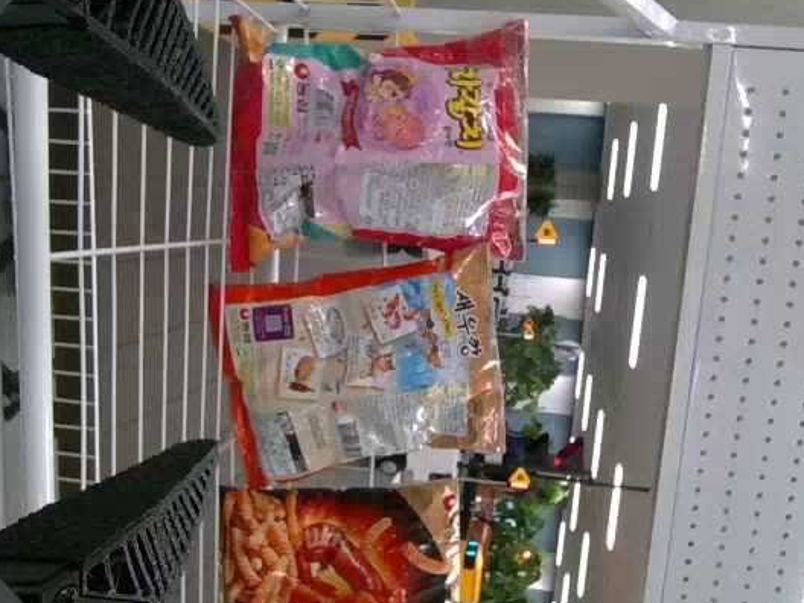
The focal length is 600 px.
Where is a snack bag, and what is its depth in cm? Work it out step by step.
Position in the image: (360, 564)
Opposite edges: (223, 573), (460, 570)
Span in the image = √((460 − 223)² + (573 − 570)²) = 237 px
Actual span ≈ 18.8 cm
Depth = focal length × actual span ÷ span in the image = 600 × 18.8 ÷ 237 = 47.6 cm
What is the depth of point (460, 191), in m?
0.437
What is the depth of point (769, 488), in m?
0.490
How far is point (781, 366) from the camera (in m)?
0.476
